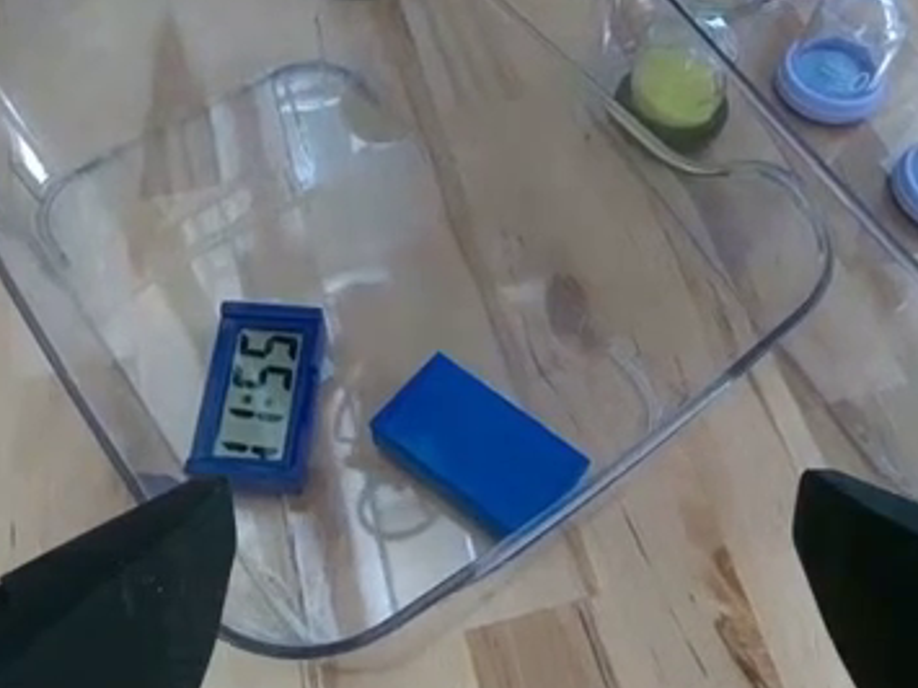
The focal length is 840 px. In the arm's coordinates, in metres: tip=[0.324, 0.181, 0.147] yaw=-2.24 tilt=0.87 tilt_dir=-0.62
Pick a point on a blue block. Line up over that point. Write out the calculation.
Blue block: pixel (477, 443)
Going straight down, the gripper lands at: (520, 681)
Offset right in the image: about -0.012 m
Offset up in the image: about 0.066 m
Image right, in the arm's axes = (cos(yaw), sin(yaw)) = (cos(-2.24), sin(-2.24)) = (-0.620, -0.784)
Image up, in the arm's axes = (-sin(yaw), cos(yaw)) = (0.784, -0.620)
Move = offset right * image right + offset up * image up = -0.012 * (-0.620, -0.784) + 0.066 * (0.784, -0.620) = (0.059, -0.032) m
Goal = tip + move = (0.324, 0.181) + (0.059, -0.032) = (0.383, 0.149) m
Distance to move = sqrt(0.059^2 + (-0.032)^2) = 0.067 m
Lined up to begin with (within 0.02 m)? 0.067 >= 0.02, so no
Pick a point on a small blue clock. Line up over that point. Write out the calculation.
Small blue clock: pixel (257, 391)
Going straight down, the gripper lands at: (520, 681)
Offset right in the image: about -0.082 m
Offset up in the image: about 0.084 m
Image right, in the arm's axes = (cos(yaw), sin(yaw)) = (cos(-2.24), sin(-2.24)) = (-0.620, -0.784)
Image up, in the arm's axes = (-sin(yaw), cos(yaw)) = (0.784, -0.620)
Move = offset right * image right + offset up * image up = -0.082 * (-0.620, -0.784) + 0.084 * (0.784, -0.620) = (0.117, 0.012) m
Goal = tip + move = (0.324, 0.181) + (0.117, 0.012) = (0.441, 0.193) m
Distance to move = sqrt(0.117^2 + 0.012^2) = 0.118 m
Lined up to begin with (within 0.02 m)? 0.118 >= 0.02, so no
